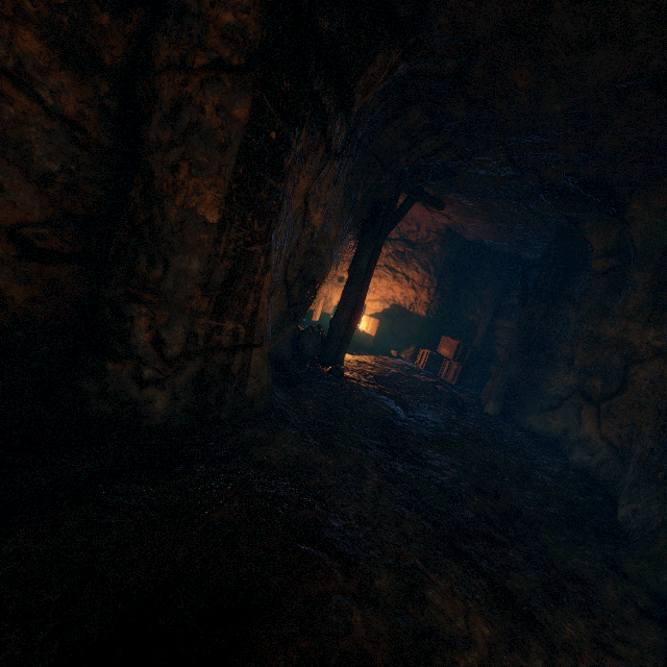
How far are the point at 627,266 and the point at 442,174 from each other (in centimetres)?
357

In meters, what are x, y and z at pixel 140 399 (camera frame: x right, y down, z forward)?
(-1.69, 0.58, 2.92)

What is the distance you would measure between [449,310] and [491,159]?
22.0 ft

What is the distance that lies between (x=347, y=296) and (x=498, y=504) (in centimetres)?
456

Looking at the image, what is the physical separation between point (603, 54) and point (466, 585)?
465 cm

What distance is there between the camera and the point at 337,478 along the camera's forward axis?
3.04 m

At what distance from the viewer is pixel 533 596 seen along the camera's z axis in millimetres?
2449

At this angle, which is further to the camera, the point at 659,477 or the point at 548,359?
the point at 548,359

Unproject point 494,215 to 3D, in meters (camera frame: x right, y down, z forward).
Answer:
(3.75, -2.75, 7.77)

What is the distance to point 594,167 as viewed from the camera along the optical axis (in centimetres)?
472

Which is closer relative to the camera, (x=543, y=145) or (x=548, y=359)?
(x=543, y=145)

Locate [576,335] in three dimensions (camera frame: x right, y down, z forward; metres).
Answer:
(4.62, 0.03, 6.34)

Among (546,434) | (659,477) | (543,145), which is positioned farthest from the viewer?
(546,434)

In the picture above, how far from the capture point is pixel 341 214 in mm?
5559

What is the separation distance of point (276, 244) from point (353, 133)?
2428 millimetres

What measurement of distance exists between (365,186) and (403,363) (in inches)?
228

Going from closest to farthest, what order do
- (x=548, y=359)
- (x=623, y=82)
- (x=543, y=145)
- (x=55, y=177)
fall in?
(x=55, y=177) → (x=623, y=82) → (x=543, y=145) → (x=548, y=359)

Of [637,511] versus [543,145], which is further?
[543,145]

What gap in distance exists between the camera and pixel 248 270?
319 centimetres

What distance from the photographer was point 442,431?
17.4 ft

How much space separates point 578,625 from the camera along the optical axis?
7.58 ft

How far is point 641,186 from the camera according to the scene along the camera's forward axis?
4625 mm

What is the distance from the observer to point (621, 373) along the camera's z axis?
17.1 feet
